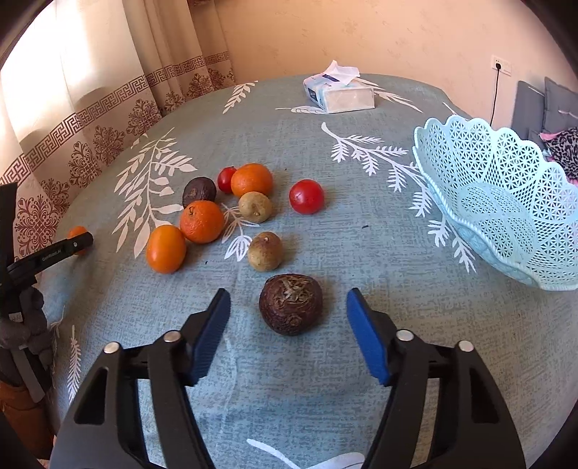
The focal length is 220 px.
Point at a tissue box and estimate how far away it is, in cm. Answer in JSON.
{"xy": [332, 95], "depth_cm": 29.5}
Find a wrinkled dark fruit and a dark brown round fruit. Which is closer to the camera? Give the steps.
Wrinkled dark fruit: pixel (292, 298), depth ~ 11.9 cm
Dark brown round fruit: pixel (199, 188), depth ~ 20.3 cm
Depths: 11.9 < 20.3
Answer: wrinkled dark fruit
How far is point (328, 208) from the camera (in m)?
0.188
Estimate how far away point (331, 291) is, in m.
0.140
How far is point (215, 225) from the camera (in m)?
0.175
